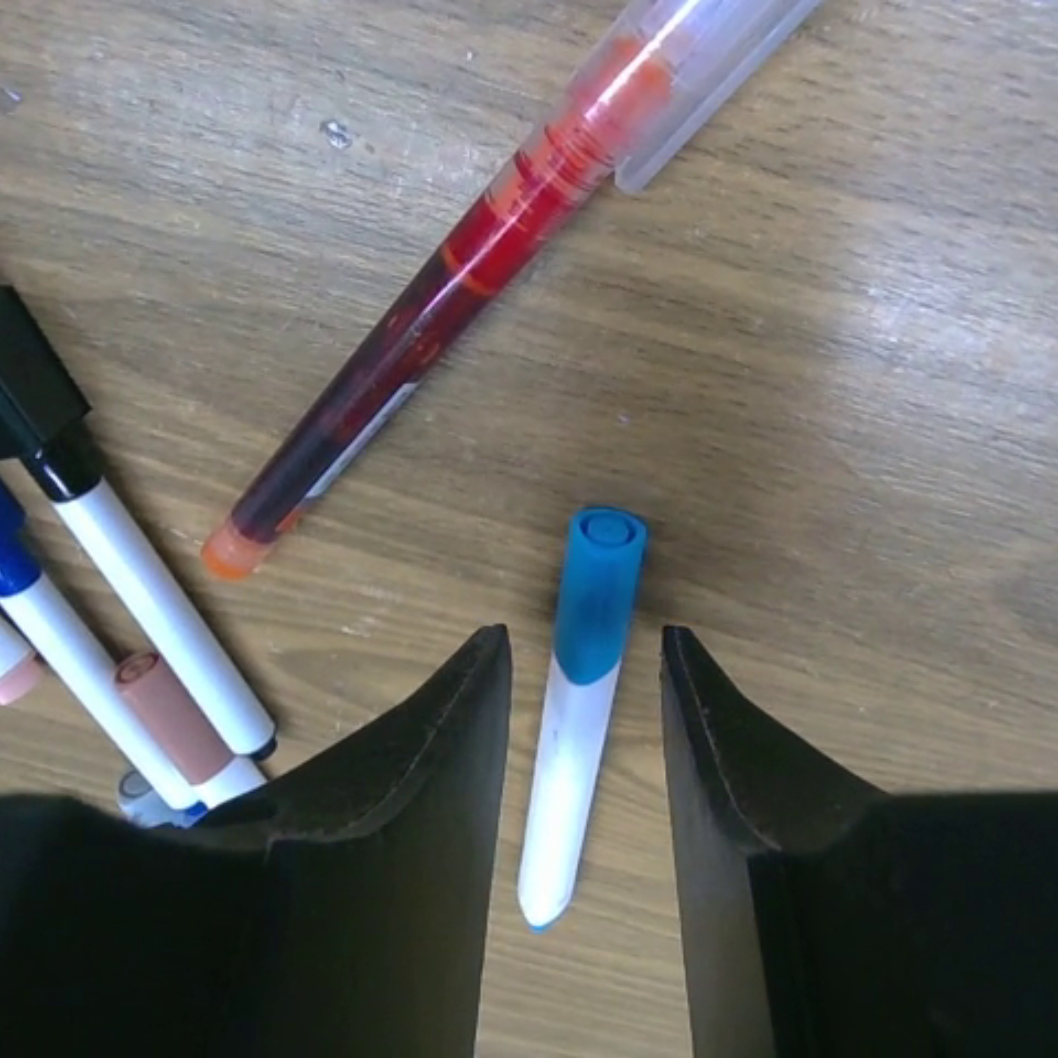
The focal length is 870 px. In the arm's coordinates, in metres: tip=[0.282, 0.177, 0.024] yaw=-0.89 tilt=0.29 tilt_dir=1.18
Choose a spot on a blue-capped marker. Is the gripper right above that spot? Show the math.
Blue-capped marker: pixel (605, 549)
Spot straight below the gripper: (583, 647)
Gap right in the picture ≈ 0.004 m
Gap up in the picture ≈ 0.021 m
Picture right, in the arm's axes = (cos(yaw), sin(yaw)) = (cos(-0.89), sin(-0.89)) = (0.629, -0.777)
Picture up, in the arm's axes = (-sin(yaw), cos(yaw)) = (0.777, 0.629)
Move = gap right × picture right + gap up × picture up = 0.004 × (0.629, -0.777) + 0.021 × (0.777, 0.629) = (0.019, 0.010) m
New position = tip + move = (0.282, 0.177) + (0.019, 0.010) = (0.301, 0.187) m
Length of the move = √(0.019² + 0.010²) = 0.021 m
Lined up (within 0.02 m)? 0.021 ≥ 0.02, so no
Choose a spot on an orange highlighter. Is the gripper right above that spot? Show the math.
Orange highlighter: pixel (673, 56)
Spot straight below the gripper: (583, 647)
Gap right in the picture ≈ 0.013 m
Gap up in the picture ≈ 0.090 m
Picture right, in the arm's axes = (cos(yaw), sin(yaw)) = (cos(-0.89), sin(-0.89)) = (0.629, -0.777)
Picture up, in the arm's axes = (-sin(yaw), cos(yaw)) = (0.777, 0.629)
Move = gap right × picture right + gap up × picture up = 0.013 × (0.629, -0.777) + 0.090 × (0.777, 0.629) = (0.078, 0.047) m
New position = tip + move = (0.282, 0.177) + (0.078, 0.047) = (0.360, 0.224) m
Length of the move = √(0.078² + 0.047²) = 0.091 m
Lined up (within 0.02 m)? 0.091 ≥ 0.02, so no
